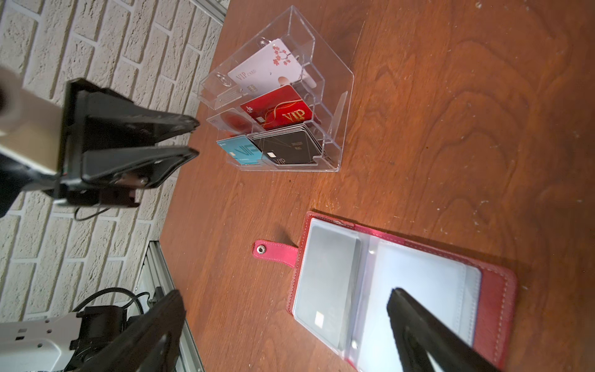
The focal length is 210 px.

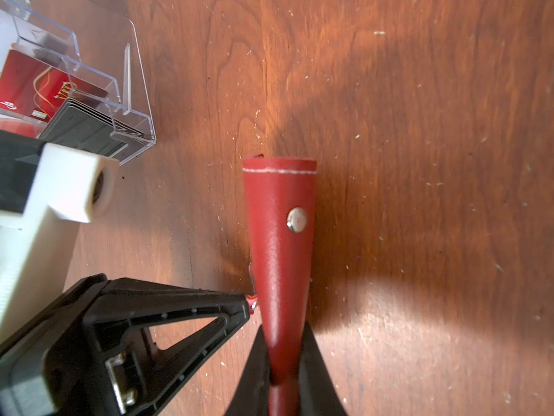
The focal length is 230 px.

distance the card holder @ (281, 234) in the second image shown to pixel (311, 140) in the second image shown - 78 mm.
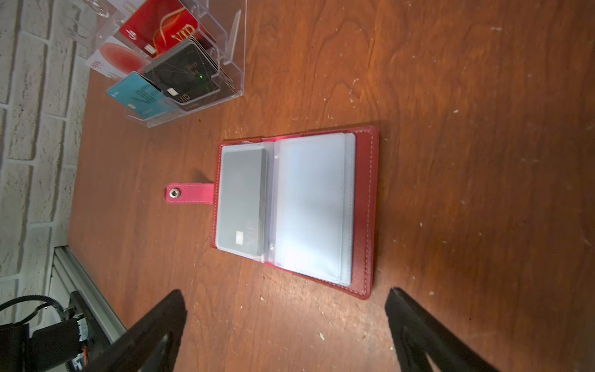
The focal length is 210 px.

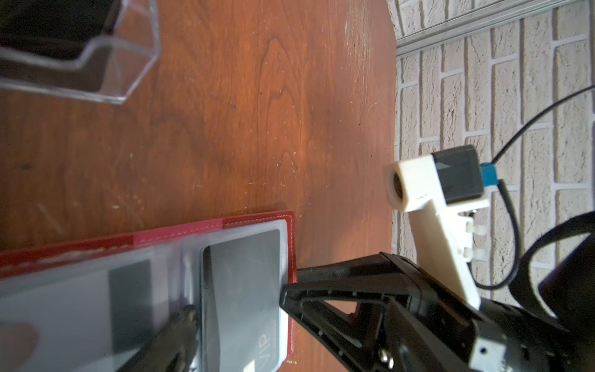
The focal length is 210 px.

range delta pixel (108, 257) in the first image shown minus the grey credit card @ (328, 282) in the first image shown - 442 mm.
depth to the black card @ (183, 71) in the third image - 205 mm.
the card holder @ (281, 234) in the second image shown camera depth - 65 mm.
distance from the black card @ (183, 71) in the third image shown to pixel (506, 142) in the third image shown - 248 mm.
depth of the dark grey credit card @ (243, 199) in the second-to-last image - 190 mm.
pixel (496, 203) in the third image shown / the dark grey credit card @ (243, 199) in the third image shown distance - 169 mm.
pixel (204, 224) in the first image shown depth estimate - 429 mm.
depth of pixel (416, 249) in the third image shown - 125 mm.
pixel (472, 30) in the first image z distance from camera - 158 mm.
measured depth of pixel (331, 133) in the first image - 211 mm.
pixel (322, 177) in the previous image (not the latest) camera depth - 149 mm.
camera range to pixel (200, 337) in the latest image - 94 mm.
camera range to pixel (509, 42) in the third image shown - 109 mm.
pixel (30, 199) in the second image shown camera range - 102 mm.
